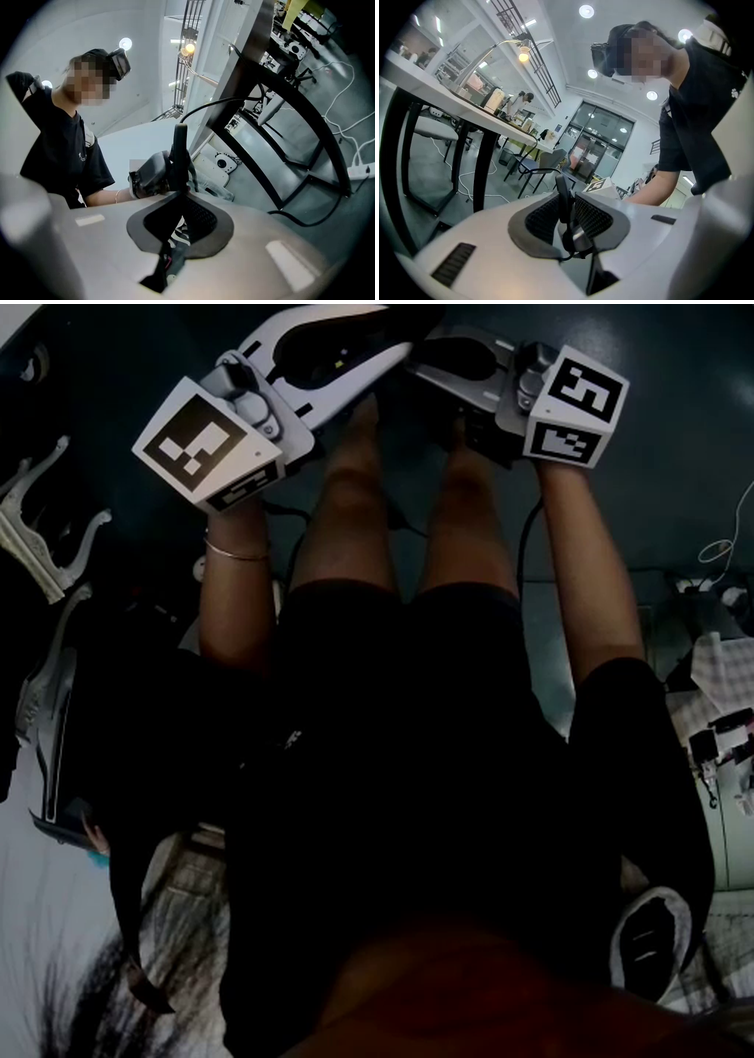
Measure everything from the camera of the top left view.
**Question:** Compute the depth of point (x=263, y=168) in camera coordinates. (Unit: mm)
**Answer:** 825 mm

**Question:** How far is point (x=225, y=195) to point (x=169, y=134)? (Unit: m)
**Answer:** 1.849 m

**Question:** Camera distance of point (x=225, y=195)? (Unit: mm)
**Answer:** 926 mm

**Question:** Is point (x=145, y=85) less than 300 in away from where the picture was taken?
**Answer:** Yes

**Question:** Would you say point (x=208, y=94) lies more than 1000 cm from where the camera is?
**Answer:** No

